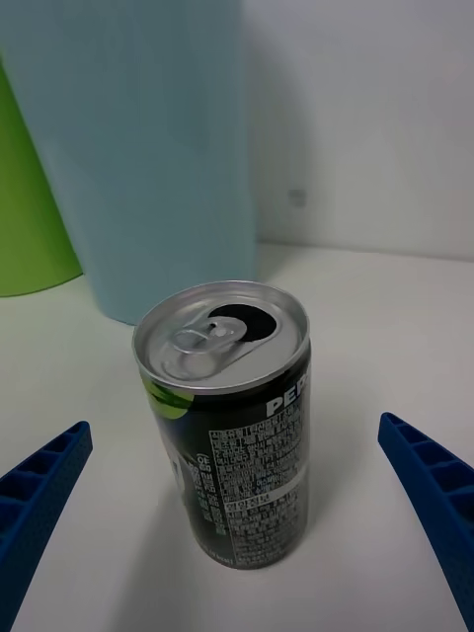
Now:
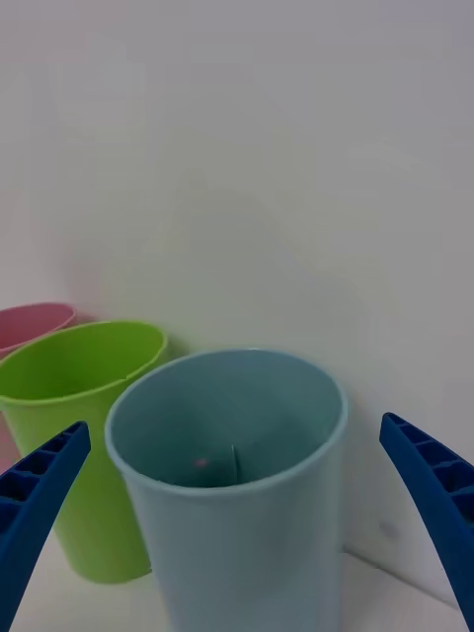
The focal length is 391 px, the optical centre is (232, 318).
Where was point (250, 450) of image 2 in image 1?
hidden
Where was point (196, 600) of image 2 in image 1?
[100, 175]
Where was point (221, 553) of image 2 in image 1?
[116, 66]
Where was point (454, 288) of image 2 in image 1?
out of view
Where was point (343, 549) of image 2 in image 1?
[257, 243]
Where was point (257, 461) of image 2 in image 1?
hidden
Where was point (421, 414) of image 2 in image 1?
[319, 14]
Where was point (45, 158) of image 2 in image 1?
out of view
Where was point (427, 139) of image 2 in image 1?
out of view
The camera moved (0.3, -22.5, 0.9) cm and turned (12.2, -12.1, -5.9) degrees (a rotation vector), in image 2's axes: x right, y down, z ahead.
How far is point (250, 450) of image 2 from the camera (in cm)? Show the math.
Match in image 1: hidden, so can't triangulate
Depth by eye ≈ 36.9 cm
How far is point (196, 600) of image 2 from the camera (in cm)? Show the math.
Match in image 1: (100, 175)
Lens distortion: too large to triangulate
Depth by eye ≈ 25.2 cm
